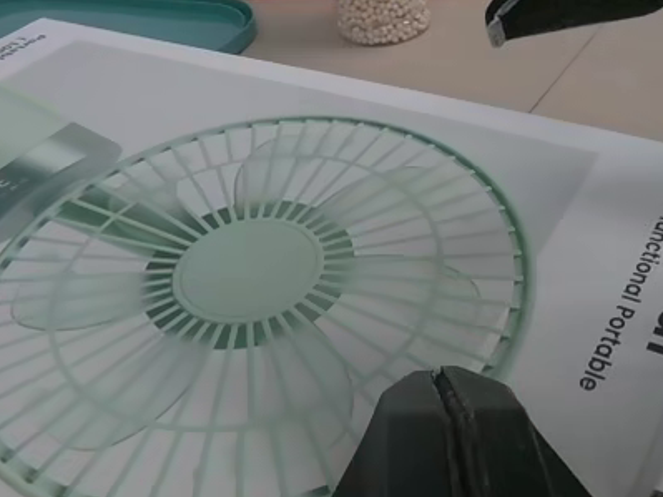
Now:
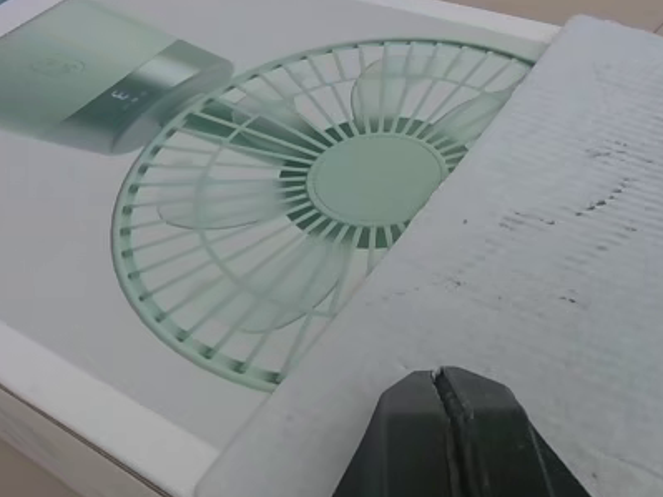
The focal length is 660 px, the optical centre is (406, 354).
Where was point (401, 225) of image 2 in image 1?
[265, 321]
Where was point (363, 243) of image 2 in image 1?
[221, 343]
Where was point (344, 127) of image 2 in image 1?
[223, 212]
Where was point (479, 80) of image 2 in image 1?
[370, 159]
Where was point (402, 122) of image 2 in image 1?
[284, 206]
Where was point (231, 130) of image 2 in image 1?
[106, 219]
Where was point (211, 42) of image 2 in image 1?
[104, 125]
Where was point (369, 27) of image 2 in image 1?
[266, 105]
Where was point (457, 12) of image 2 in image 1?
[358, 88]
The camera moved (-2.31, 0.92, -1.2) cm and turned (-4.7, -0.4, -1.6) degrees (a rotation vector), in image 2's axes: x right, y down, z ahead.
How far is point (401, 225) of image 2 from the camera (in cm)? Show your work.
Same point in image 1: (265, 321)
Lens distortion: small
Without the rotation = (265, 321) rotated by (4.7, 0.4, 1.6) degrees = (270, 263)
Shift in x = 270 - 401 = -131 px
Pixels from centre = 270 - 406 = -136 px
Depth = (focal length × move right - pixels from centre × move ahead) / shift = (660 × (-2.31) - (-136) × (-1.2)) / (-131) = (-1524.6 - 163.2) / (-131) = -1687.8 / (-131) = 12.9 cm
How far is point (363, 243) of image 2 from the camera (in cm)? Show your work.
Same point in image 1: (221, 343)
Lens distortion: small
Without the rotation = (221, 343) rotated by (4.7, 0.4, 1.6) degrees = (226, 284)
Shift in x = 226 - 363 = -137 px
Pixels from centre = 226 - 406 = -180 px
Depth = (focal length × move right - pixels from centre × move ahead) / shift = (660 × (-2.31) - (-180) × (-1.2)) / (-137) = (-1524.6 - 216) / (-137) = -1740.6 / (-137) = 12.7 cm
